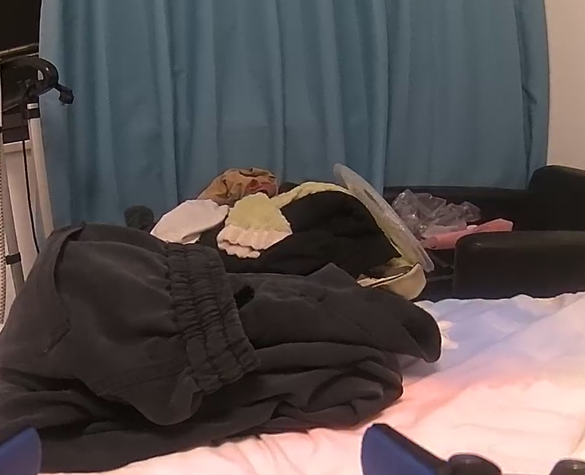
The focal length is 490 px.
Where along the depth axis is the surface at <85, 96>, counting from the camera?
The camera is 1389 mm from the surface at <85, 96>.
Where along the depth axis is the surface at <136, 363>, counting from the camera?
The camera is 361 mm from the surface at <136, 363>.
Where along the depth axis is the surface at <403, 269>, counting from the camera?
The camera is 1211 mm from the surface at <403, 269>.
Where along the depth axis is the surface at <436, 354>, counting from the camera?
The camera is 472 mm from the surface at <436, 354>.
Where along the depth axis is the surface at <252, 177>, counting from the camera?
The camera is 1515 mm from the surface at <252, 177>.
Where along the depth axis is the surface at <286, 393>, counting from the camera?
The camera is 403 mm from the surface at <286, 393>.
